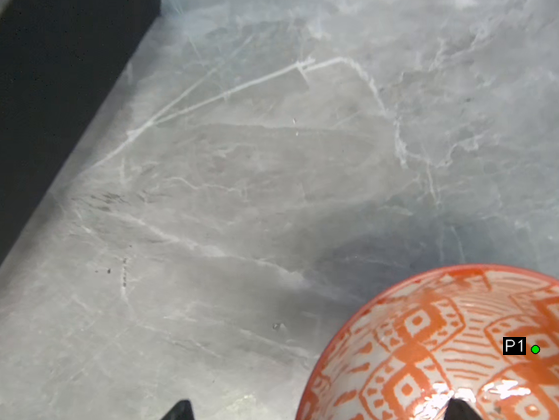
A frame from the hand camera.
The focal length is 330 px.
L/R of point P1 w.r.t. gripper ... right
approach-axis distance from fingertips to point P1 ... 3.3 cm
